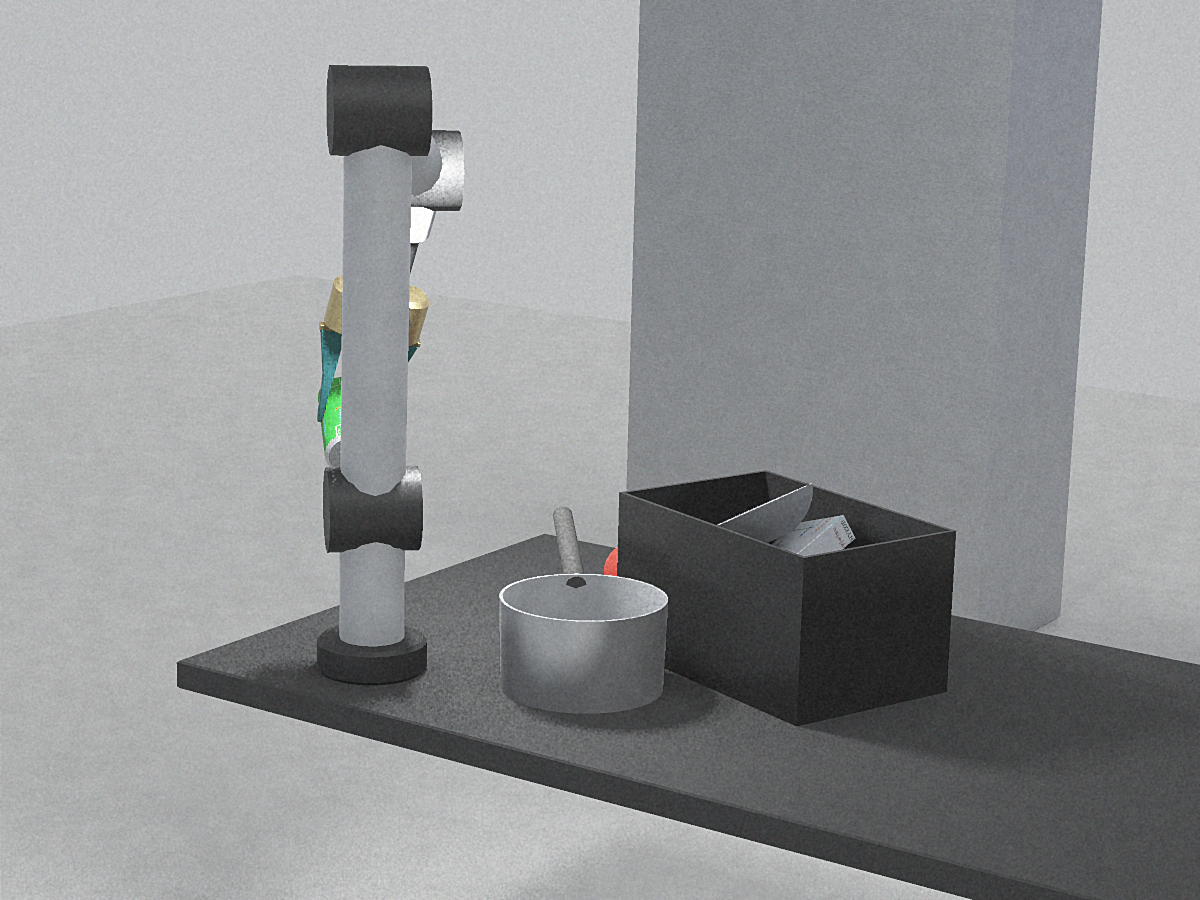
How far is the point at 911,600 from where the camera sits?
8.101 feet

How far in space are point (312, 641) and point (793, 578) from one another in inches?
21.98

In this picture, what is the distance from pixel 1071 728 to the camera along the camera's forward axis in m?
2.424

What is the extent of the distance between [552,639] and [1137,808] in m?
0.581

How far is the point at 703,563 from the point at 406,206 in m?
0.468

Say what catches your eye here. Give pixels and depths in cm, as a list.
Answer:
- pot [581, 649]: 241.6 cm

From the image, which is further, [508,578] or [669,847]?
[669,847]

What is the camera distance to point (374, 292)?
2.405 metres

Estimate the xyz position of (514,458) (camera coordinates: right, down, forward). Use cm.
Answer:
(-21.3, 2.1, 616.8)

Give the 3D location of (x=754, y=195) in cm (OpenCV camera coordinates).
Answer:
(29.3, -48.3, 470.7)

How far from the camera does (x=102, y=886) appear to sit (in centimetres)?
351.8

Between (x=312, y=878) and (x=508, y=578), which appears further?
(x=312, y=878)

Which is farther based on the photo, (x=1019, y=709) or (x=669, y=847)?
(x=669, y=847)

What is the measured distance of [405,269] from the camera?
2416mm

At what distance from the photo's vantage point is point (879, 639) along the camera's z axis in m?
2.454

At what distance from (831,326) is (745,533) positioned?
2194mm

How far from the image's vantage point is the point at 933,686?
251.2cm

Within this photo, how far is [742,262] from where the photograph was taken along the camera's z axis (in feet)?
15.577
